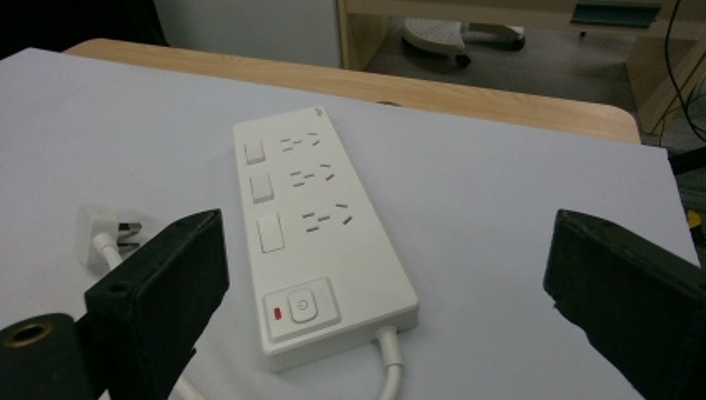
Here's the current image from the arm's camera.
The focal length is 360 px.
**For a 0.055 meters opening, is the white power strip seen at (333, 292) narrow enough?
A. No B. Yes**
A. No

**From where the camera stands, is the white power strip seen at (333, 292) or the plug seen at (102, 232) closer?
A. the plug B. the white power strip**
B. the white power strip

